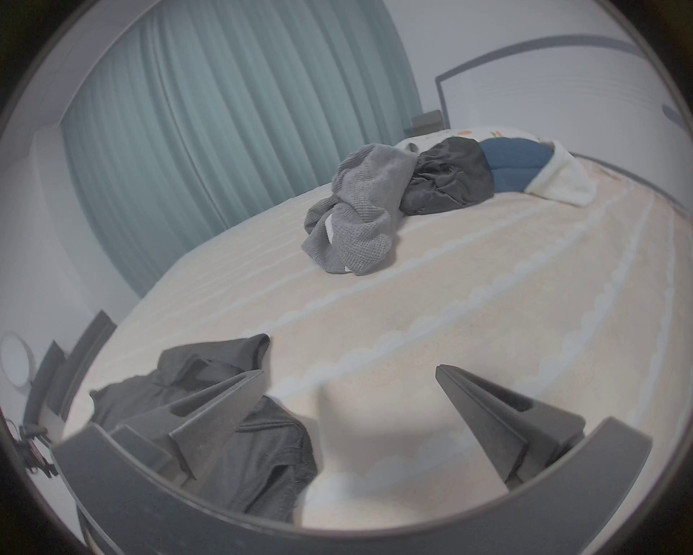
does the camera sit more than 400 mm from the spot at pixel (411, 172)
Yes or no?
No.

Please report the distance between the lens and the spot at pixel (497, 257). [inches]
Looks like 6.1 in.

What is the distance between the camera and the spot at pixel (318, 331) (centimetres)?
The spot at pixel (318, 331) sits about 16.3 cm away.

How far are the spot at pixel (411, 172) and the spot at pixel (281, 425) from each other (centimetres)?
I'd say 34.7 cm.

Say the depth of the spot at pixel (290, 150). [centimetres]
It's roughly 109.5 cm from the lens.

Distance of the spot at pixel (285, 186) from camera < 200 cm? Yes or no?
Yes.

